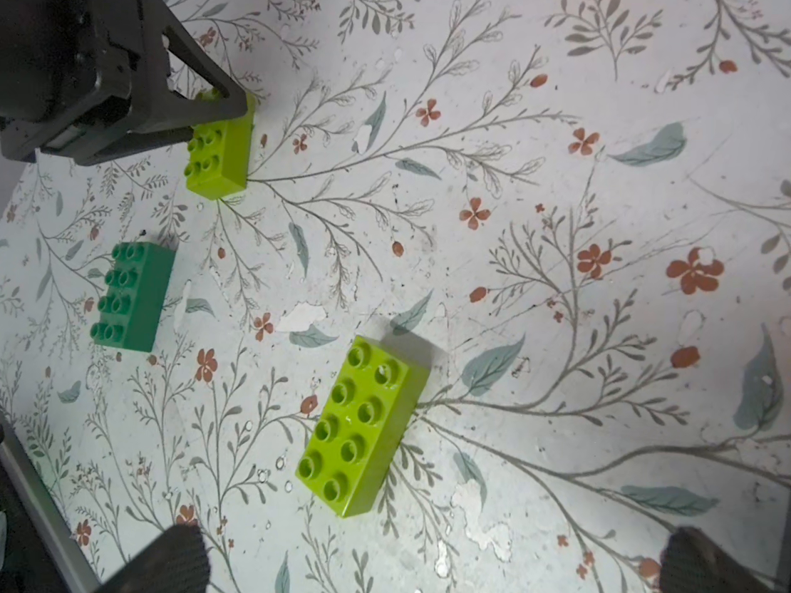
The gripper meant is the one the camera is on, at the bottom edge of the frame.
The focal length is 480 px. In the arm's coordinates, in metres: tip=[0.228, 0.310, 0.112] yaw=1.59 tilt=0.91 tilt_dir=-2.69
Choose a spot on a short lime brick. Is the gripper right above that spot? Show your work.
Short lime brick: at (219, 146)
Where the gripper would land: (562, 515)
Gap right in the picture ≈ -0.182 m
Gap up in the picture ≈ 0.185 m
Picture right, in the arm's axes = (cos(yaw), sin(yaw)) = (cos(1.59), sin(1.59)) = (-0.019, 1.000)
Picture up, in the arm's axes = (-sin(yaw), cos(yaw)) = (-1.000, -0.019)
Move = gap right * picture right + gap up * picture up = -0.182 * (-0.019, 1.000) + 0.185 * (-1.000, -0.019) = (-0.182, -0.186) m
Goal = tip + move = (0.228, 0.310) + (-0.182, -0.186) = (0.046, 0.124) m
Distance to move = sqrt((-0.182)^2 + (-0.186)^2) = 0.260 m
Lined up (within 0.02 m)? 0.260 >= 0.02, so no
